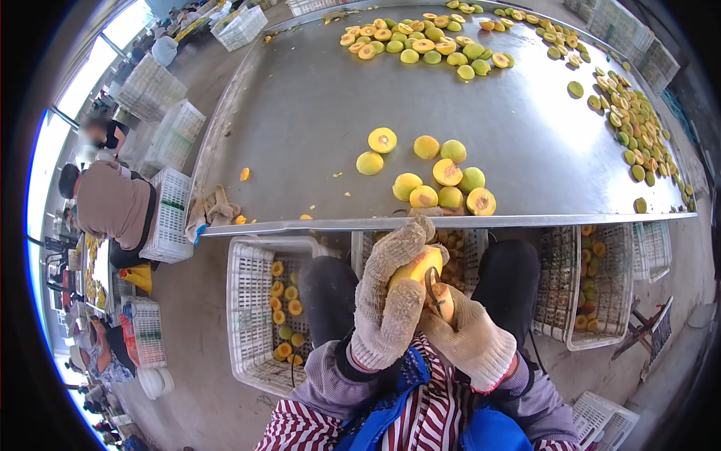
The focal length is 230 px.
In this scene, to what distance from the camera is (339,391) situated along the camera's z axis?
0.224 m

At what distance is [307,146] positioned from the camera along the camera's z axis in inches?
22.27

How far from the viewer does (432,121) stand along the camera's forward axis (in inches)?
20.53

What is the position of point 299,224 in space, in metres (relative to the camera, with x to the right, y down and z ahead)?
(-0.162, -0.007, 0.451)

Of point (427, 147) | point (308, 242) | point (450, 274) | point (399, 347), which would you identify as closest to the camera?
point (399, 347)

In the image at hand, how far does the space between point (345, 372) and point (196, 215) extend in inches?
25.23

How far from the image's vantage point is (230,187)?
23.10 inches

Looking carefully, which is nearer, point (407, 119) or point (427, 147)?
point (427, 147)

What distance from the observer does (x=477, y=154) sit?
484 millimetres

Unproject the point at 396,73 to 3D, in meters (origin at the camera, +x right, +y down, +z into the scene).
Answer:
(0.051, -0.462, 0.581)

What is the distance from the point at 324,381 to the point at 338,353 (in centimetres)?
4.3

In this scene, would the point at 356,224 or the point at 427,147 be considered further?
the point at 427,147

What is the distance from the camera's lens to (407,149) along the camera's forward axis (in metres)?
0.515

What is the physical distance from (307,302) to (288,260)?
1.794 feet

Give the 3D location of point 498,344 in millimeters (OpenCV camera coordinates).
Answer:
(120, 118, 189)

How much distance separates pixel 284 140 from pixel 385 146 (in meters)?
0.304

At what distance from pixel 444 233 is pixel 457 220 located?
0.418 m

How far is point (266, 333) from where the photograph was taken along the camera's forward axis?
0.815 metres

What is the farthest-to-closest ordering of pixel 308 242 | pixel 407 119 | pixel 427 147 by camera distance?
pixel 308 242 → pixel 407 119 → pixel 427 147

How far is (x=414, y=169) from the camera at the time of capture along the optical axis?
504 mm

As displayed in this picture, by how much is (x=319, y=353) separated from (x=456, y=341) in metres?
0.186

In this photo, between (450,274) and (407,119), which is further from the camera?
(450,274)

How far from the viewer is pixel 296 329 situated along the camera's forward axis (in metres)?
0.834
